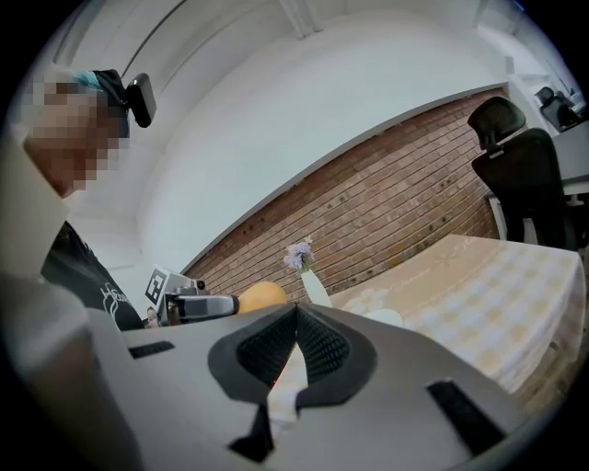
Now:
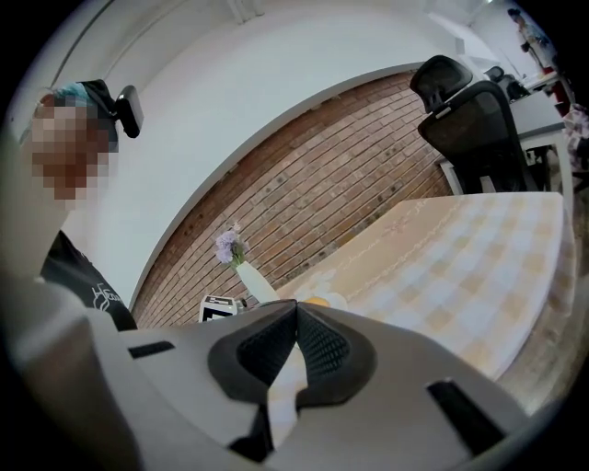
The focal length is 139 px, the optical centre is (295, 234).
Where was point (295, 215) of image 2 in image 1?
[351, 233]
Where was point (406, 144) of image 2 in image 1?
[459, 177]
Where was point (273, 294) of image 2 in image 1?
[329, 302]
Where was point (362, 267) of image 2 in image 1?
[412, 291]
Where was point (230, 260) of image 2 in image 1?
[300, 267]
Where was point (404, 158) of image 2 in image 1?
[456, 190]
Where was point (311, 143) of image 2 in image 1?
[373, 167]
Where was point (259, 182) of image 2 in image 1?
[322, 198]
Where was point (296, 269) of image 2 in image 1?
[343, 283]
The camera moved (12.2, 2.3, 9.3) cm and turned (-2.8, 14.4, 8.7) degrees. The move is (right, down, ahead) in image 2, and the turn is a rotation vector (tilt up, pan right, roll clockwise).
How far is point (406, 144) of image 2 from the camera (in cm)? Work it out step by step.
Match in image 1: (459, 177)
Lens distortion: too large to triangulate
Estimated depth ≈ 64.9 cm
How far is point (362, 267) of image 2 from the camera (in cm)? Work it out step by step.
Match in image 1: (412, 291)
Lens distortion: too large to triangulate
Estimated depth ≈ 37.2 cm
